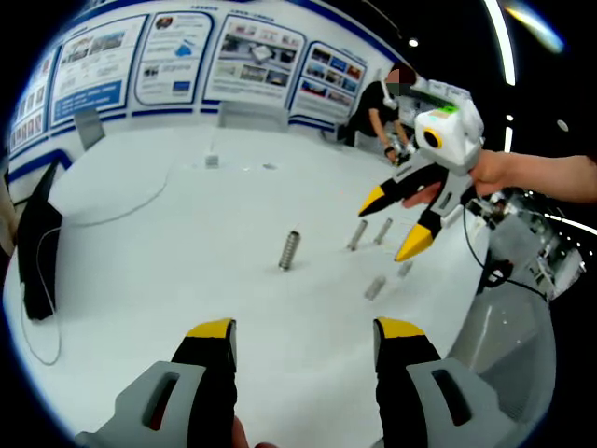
[request] Give me the range from the camera to the pin at 290,250. I need it in mm. Roughly is fine. Leave out the unit.
[reply] 236
[request] From where this photo was taken, how far away is the surface at 448,233, in mm? Roughly is fine. Leave out the unit.
[reply] 559
[request] Distance of the surface at 376,107 from the lens, in mm? Roughly is fine. Leave out the unit.
[reply] 1220
